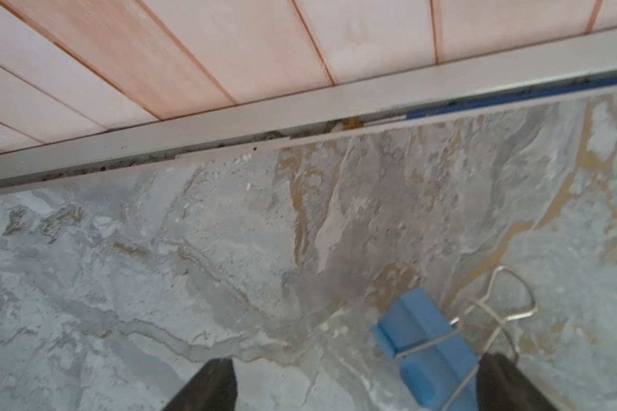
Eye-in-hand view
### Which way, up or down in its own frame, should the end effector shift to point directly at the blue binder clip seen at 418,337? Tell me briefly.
The gripper should go down.

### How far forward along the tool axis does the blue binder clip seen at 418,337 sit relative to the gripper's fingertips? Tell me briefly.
Around 2.6 centimetres forward.

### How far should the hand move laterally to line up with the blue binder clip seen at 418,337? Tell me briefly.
I'd say 2.3 centimetres right.

